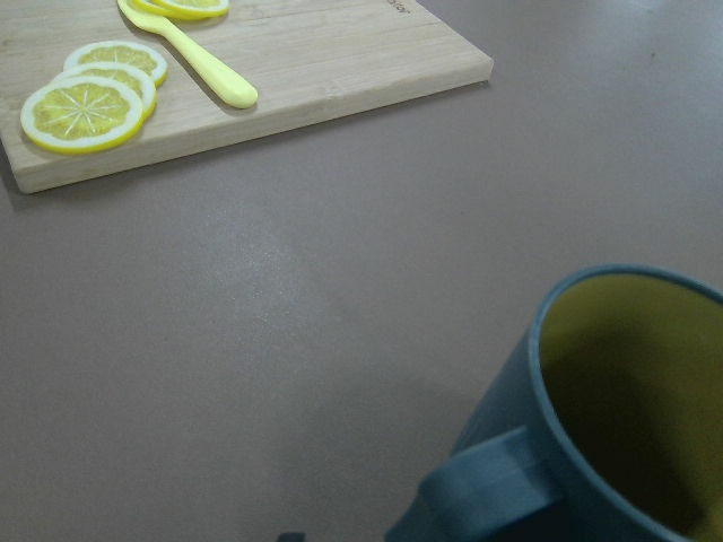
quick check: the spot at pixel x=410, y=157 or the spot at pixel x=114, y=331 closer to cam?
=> spot at pixel x=114, y=331
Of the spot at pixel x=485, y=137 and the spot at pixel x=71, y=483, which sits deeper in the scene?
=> spot at pixel x=485, y=137
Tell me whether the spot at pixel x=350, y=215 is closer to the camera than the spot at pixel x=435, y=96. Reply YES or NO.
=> YES.
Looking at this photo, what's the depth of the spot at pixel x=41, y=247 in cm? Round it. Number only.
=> 25
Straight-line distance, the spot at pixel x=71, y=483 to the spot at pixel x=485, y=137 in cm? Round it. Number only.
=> 31
